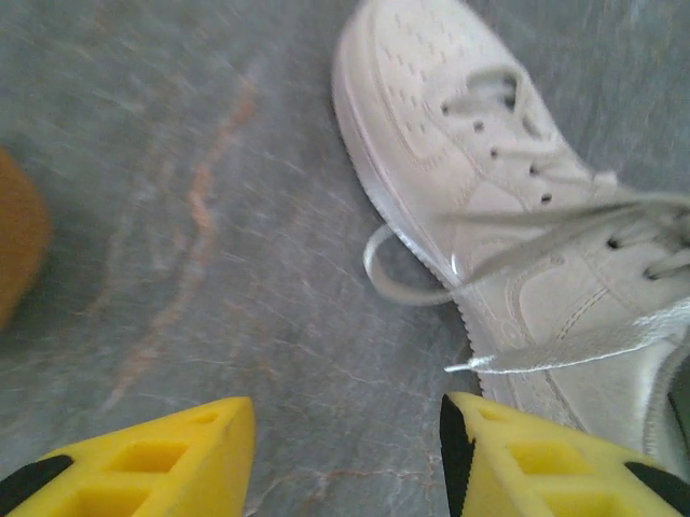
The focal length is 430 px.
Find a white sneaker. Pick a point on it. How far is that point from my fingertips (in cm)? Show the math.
Where the fingertips would meet: at (345, 416), depth ≈ 9.4 cm
White sneaker: at (562, 264), depth ≈ 13.9 cm
Forward = object depth - fingertip depth = 13.9 - 9.4 = 4.5 cm
Right of the fingertips ≈ 7.2 cm
Down from the fingertips ≈ -3.3 cm
Total distance = √(forward² + right² + down²) = √(4.5² + 7.2² + (-3.3)²) = 9.1 cm
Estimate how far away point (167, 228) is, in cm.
20.8
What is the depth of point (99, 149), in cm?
21.1
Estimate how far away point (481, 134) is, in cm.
15.9
